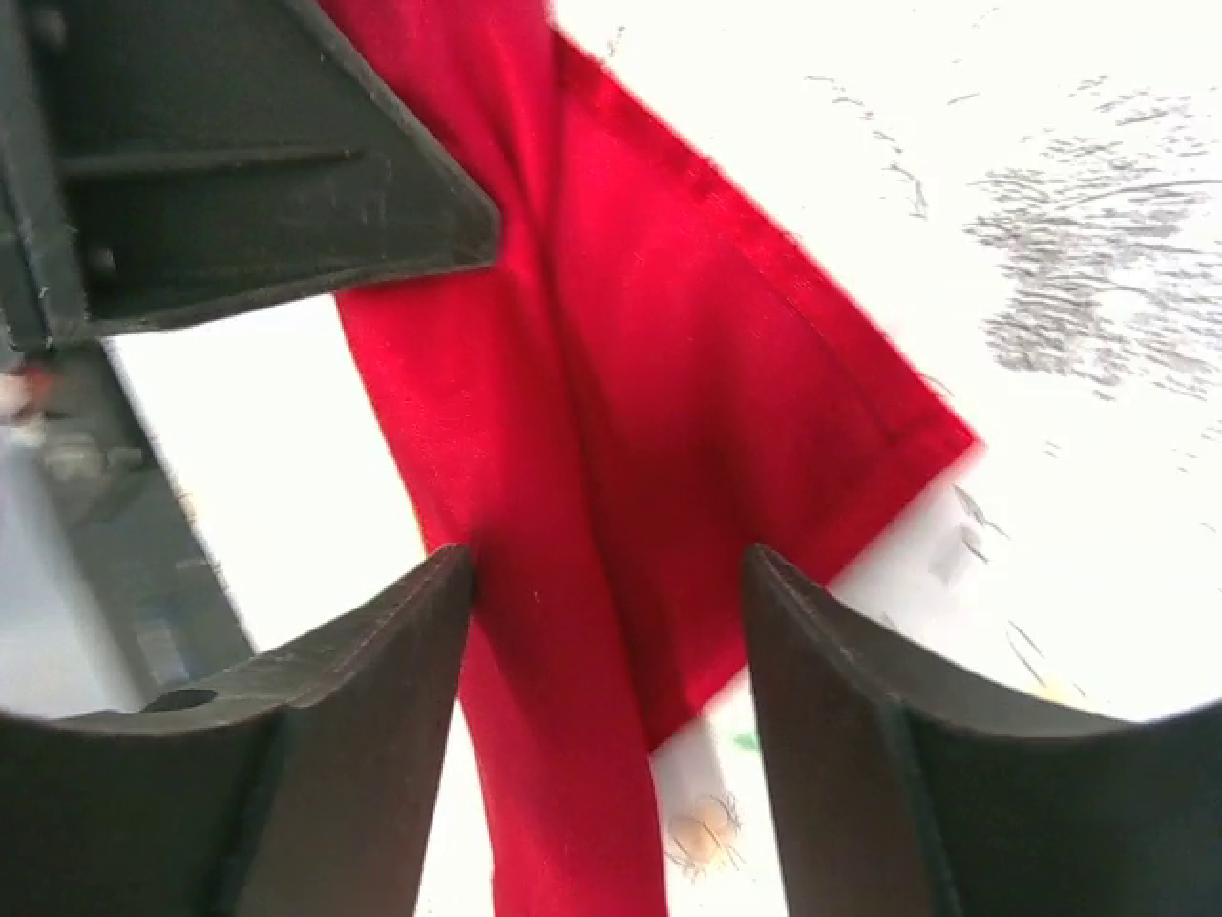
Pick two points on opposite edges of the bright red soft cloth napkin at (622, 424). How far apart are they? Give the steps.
Actual size ≈ 10.6 cm
Edges: (405, 481), (894, 353)
Size in pixels = √((894 - 405)² + (481 - 353)²) = 505 px
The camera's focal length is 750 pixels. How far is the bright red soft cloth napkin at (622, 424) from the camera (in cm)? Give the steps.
Distance from the camera = focal length · actual size / size in pixels = 750 · 10.6 / 505 = 15.7 cm
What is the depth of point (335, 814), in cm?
7.7
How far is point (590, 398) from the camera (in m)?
0.168
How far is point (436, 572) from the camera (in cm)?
12.6
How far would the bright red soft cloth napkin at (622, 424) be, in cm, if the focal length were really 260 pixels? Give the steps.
Distance from the camera = focal length · actual size / size in pixels = 260 · 10.6 / 505 = 5.5 cm
